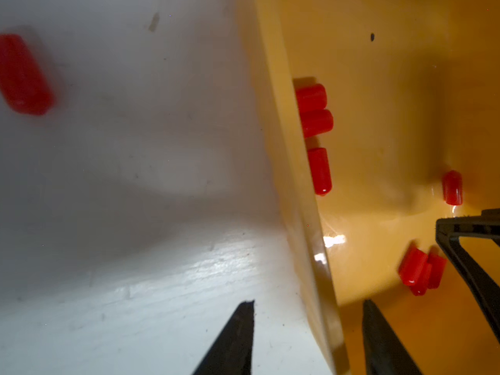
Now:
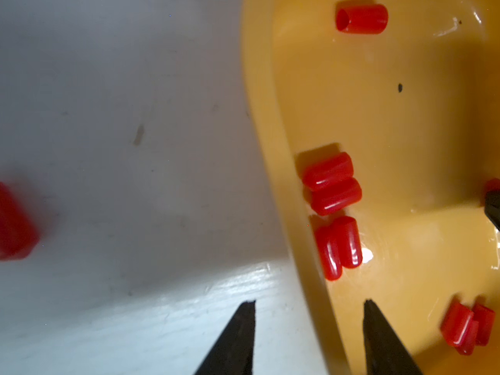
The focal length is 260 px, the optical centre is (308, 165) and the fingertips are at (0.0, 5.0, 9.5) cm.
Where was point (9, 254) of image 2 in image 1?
[26, 106]
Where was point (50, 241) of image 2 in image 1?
[63, 109]
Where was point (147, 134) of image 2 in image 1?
[161, 23]
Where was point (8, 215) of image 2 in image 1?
[26, 68]
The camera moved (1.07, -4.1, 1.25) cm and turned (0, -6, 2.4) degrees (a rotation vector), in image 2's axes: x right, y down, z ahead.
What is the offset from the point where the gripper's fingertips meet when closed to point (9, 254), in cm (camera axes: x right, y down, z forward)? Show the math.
Match in image 1: (26, 106)
Lens distortion: small
With the camera's turn undone = (26, 106) rotated by (0, 6, -2.4) degrees = (77, 122)
Shift in y = 122 - 254 = -132 px
Pixels from centre = 122 - 165 = -43 px
Depth = (focal length × move down - pixels from centre × move ahead) / shift = (260 × (-4.1) - (-43) × 1.25) / (-132) = (-1066 - (-53.75)) / (-132) = -1012.25 / (-132) = 7.7 cm
Right of the camera = (x - centre x) × depth / focal length = (9 - 308) × 7.7 / 260 = -8.9 cm
Down from the camera = (y - centre y) × depth / focal length = (254 - 165) × 7.7 / 260 = 2.6 cm
From the fingertips = (right, down, depth) - fingertips = (-8.9, 2.6, 7.7) - (0.0, 5.0, 9.5) = (-8.9, -2.4, -1.8) cm
Would the fingertips close on that exact spot? no
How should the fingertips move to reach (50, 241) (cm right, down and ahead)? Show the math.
Match in image 1: (63, 109)
Lens distortion: small
With the camera's turn undone = (63, 109) rotated by (0, 6, -2.4) degrees = (108, 123)
Shift in y = 123 - 241 = -118 px
Pixels from centre = 123 - 165 = -42 px
Depth = (focal length × move down - pixels from centre × move ahead) / shift = (260 × (-4.1) - (-42) × 1.25) / (-118) = (-1066 - (-52.5)) / (-118) = -1013.5 / (-118) = 8.6 cm
Right of the camera = (x - centre x) × depth / focal length = (50 - 308) × 8.6 / 260 = -8.5 cm
Down from the camera = (y - centre y) × depth / focal length = (241 - 165) × 8.6 / 260 = 2.5 cm
From the fingertips = (right, down, depth) - fingertips = (-8.5, 2.5, 8.6) - (0.0, 5.0, 9.5) = (-8.5, -2.5, -0.9) cm
Would the fingertips close on that exact spot? no
